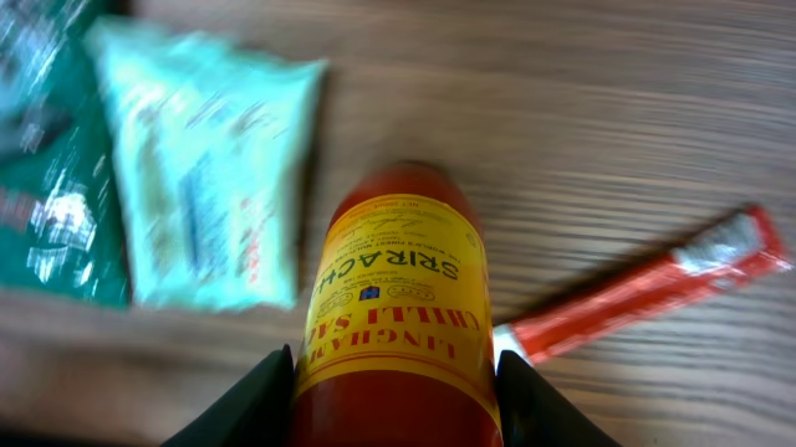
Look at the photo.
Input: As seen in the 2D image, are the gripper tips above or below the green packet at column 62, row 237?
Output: below
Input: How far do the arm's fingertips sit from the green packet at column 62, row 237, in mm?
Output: approximately 192 millimeters
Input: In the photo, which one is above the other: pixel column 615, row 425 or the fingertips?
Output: the fingertips
